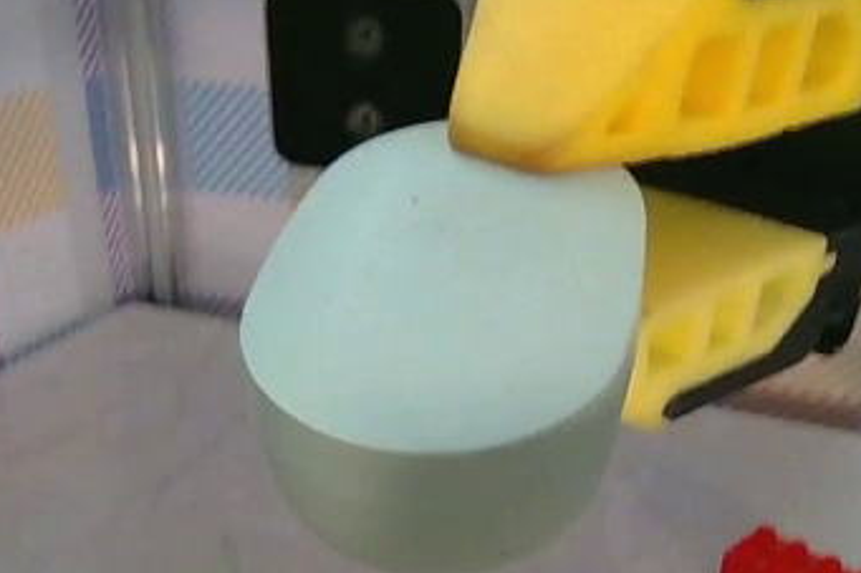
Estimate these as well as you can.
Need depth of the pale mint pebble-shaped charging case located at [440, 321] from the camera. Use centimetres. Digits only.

9.6

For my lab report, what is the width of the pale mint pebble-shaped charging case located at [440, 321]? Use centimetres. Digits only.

3.9

